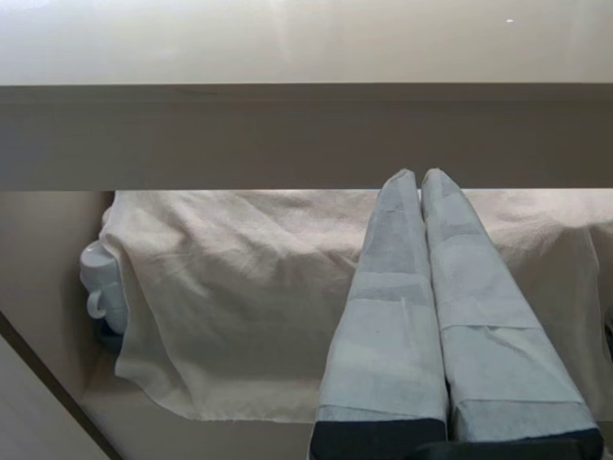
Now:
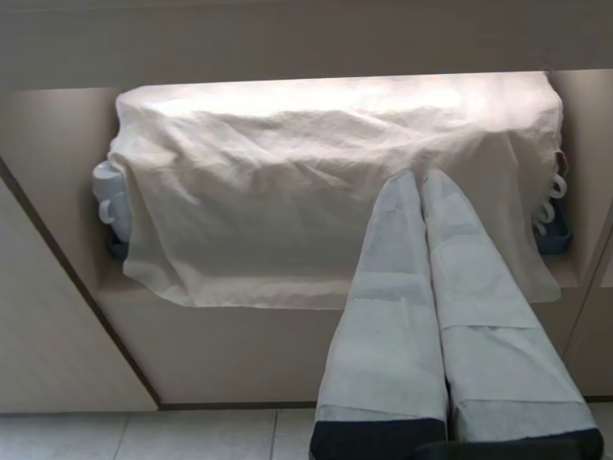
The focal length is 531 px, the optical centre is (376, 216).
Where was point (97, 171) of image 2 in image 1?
[86, 257]
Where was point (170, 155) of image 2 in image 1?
[176, 237]
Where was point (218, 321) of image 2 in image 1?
[228, 431]
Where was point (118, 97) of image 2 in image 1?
hidden
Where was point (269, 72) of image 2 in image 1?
[318, 182]
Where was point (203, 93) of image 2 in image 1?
hidden
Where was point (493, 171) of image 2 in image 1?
[569, 273]
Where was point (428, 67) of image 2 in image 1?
[530, 181]
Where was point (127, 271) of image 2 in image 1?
[119, 371]
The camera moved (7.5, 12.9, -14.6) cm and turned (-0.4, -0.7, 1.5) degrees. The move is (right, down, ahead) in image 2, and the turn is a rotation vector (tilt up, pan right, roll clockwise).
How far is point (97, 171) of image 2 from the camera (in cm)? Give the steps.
Same point in image 1: (86, 257)
Lens distortion: small
With the camera's turn undone = (86, 257) rotated by (0.4, 0.7, -1.5) degrees = (96, 260)
Shift in y = 260 - 171 = 89 px
Pixels from centre = 260 - 216 = 44 px
Depth = (focal length * move down - pixels from centre * move ahead) / shift = (531 * 12.9 - 44 * (-14.6)) / 89 = (6849.9 - (-642.4)) / 89 = 7492.3 / 89 = 84.2 cm
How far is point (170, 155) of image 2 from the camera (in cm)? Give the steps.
Same point in image 1: (176, 237)
Lens distortion: small
With the camera's turn undone = (176, 237) rotated by (0.4, 0.7, -1.5) degrees = (184, 238)
Shift in y = 238 - 155 = 83 px
Pixels from centre = 238 - 216 = 22 px
Depth = (focal length * move down - pixels from centre * move ahead) / shift = (531 * 12.9 - 22 * (-14.6)) / 83 = (6849.9 - (-321.2)) / 83 = 7171.1 / 83 = 86.4 cm
